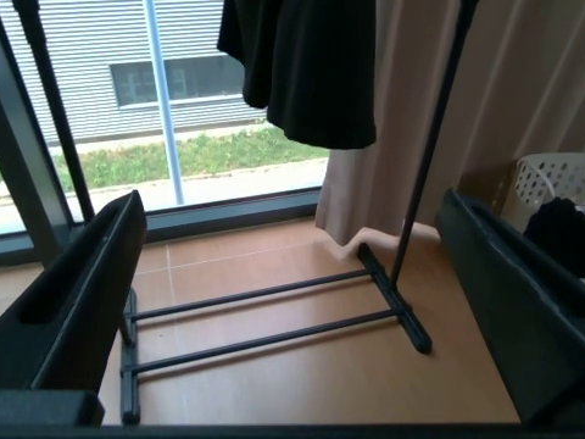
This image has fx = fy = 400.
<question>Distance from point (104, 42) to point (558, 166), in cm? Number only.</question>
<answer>149.2</answer>
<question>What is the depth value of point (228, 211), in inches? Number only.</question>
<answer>60.9</answer>
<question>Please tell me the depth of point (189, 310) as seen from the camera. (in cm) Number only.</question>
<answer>118.5</answer>
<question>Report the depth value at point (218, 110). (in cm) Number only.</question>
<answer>141.1</answer>
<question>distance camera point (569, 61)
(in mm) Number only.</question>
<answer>1185</answer>
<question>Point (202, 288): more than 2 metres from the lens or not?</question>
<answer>No.</answer>
